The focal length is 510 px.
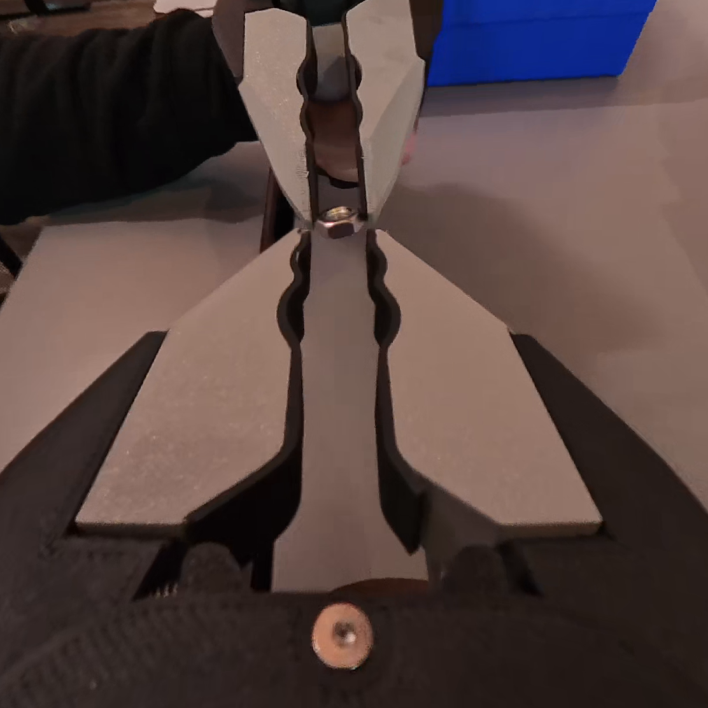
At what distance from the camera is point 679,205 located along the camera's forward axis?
30.8 cm

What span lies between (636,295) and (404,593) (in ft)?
0.62

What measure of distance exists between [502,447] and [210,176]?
0.34 m

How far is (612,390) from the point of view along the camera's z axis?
24.7 cm

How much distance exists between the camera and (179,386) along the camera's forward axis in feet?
0.27

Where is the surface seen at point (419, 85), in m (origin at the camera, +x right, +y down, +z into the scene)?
(0.022, -0.095, 0.168)

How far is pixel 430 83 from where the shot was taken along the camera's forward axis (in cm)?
39.9

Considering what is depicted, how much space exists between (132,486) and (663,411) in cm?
23.8

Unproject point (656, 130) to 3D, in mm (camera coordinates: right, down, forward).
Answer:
(213, -161, 349)

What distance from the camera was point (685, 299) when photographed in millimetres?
271

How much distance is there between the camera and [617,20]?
0.35m

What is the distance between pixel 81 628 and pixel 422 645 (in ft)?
0.11

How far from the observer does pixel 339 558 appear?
21.7 cm

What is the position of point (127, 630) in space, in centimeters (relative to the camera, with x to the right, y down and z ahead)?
(-2.2, 2.6, 5.3)

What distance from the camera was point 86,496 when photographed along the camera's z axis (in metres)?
0.07

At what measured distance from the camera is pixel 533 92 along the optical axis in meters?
0.39
